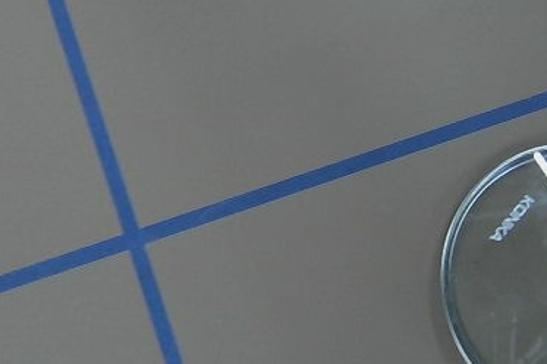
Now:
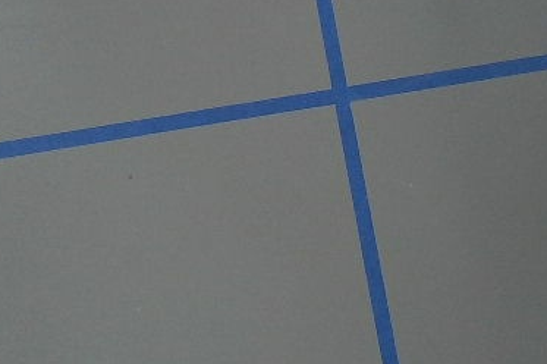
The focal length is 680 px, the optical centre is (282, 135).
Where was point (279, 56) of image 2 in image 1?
[63, 209]
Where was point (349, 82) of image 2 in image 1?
[141, 224]
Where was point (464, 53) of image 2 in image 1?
[257, 173]
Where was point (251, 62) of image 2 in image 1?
[34, 220]
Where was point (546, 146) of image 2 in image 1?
[354, 255]
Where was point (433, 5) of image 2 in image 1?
[218, 127]
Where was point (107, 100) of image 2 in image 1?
out of view
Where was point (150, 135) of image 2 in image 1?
out of view
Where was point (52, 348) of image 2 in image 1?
out of view
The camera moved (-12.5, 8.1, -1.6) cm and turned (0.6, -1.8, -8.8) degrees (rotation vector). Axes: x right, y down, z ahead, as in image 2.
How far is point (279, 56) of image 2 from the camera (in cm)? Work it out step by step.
Match in image 1: (63, 209)
Lens distortion: small
With the camera's turn undone = (63, 209) rotated by (-0.6, 1.8, 8.8) degrees = (77, 183)
Parallax in x = 77 - 279 = -202 px
Pixels from centre = 77 - 282 = -205 px
Depth = (focal length * move right - pixels from centre * move ahead) / parallax = (680 * (-12.5) - (-205) * (-1.6)) / (-202) = (-8500 - 328) / (-202) = -8828 / (-202) = 43.7 cm
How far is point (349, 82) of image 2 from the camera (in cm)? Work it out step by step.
Match in image 1: (141, 224)
Lens distortion: small
With the camera's turn undone = (141, 224) rotated by (-0.6, 1.8, 8.8) degrees = (150, 210)
Parallax in x = 150 - 349 = -199 px
Pixels from centre = 150 - 282 = -132 px
Depth = (focal length * move right - pixels from centre * move ahead) / parallax = (680 * (-12.5) - (-132) * (-1.6)) / (-199) = (-8500 - 211.2) / (-199) = -8711.2 / (-199) = 43.8 cm
